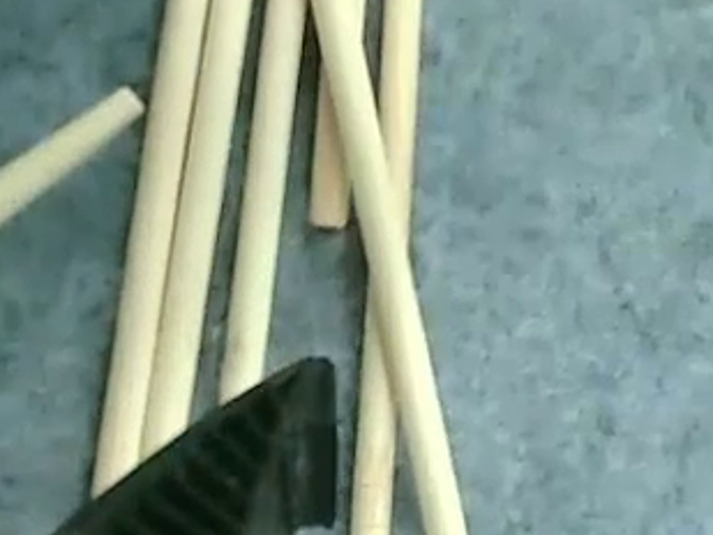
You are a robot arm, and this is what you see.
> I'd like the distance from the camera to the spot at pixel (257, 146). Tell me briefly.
Roughly 15.9 centimeters.
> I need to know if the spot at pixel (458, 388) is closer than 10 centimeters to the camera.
No.
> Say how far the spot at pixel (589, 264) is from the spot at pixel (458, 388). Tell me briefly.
Around 3.1 centimeters, point to point.
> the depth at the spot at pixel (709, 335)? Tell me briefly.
Depth: 17.7 centimeters.
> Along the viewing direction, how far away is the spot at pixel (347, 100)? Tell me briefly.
It's about 15.9 centimeters away.
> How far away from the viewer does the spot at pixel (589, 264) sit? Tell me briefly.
The depth is 17.3 centimeters.
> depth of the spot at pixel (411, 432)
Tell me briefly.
Maybe 15.8 centimeters.
